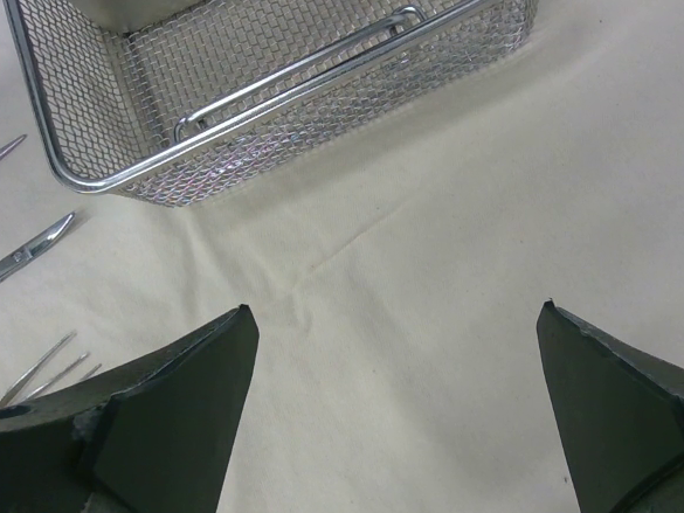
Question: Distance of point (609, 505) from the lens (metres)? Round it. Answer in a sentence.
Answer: Point (609, 505) lies at roughly 0.09m from the camera.

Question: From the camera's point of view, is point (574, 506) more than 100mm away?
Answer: yes

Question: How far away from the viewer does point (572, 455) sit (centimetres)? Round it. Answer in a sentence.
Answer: Measured from the camera, point (572, 455) is 11cm away.

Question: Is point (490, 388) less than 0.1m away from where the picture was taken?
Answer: no

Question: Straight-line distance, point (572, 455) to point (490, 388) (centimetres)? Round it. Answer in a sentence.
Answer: The real-world distance between point (572, 455) and point (490, 388) is approximately 13cm.

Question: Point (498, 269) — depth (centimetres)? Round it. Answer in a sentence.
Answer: Along the camera's viewing axis, point (498, 269) is 25cm out.

